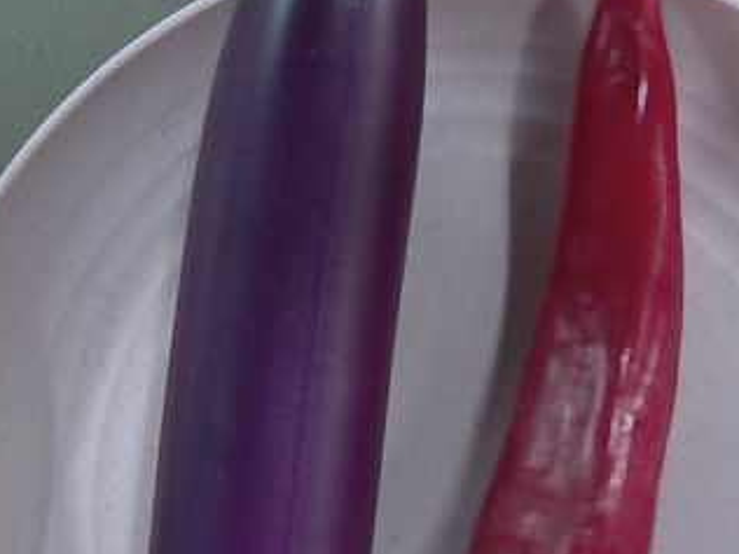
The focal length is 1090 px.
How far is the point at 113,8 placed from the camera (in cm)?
26.6

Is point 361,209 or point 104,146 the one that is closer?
point 361,209

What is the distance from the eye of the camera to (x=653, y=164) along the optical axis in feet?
0.656

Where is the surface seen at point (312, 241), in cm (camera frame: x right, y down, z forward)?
(-1.0, -0.6, 18.9)

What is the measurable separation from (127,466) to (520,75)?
0.388ft

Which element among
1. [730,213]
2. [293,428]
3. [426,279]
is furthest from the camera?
[426,279]

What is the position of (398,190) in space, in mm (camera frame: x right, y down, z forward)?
(5, -16, 197)

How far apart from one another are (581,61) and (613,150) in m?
0.022

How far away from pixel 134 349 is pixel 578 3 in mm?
120

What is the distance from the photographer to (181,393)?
195 millimetres

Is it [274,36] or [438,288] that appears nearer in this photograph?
[274,36]

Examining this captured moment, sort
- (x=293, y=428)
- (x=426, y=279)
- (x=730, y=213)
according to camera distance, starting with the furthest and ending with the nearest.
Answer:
(x=426, y=279) → (x=730, y=213) → (x=293, y=428)

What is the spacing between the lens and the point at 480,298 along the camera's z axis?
0.226 m

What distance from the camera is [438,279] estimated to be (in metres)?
0.229

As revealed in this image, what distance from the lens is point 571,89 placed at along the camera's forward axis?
22.0 cm

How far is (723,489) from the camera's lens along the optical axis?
20.7 centimetres

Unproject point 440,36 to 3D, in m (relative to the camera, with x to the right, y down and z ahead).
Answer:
(0.015, -0.050, 0.224)

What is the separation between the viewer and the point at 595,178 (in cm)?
20.3

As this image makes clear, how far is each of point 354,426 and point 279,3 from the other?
0.076 m

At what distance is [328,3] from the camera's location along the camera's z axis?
0.627 feet

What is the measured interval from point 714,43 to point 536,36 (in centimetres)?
3.6

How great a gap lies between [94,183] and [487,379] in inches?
3.61

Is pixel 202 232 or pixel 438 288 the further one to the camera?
pixel 438 288
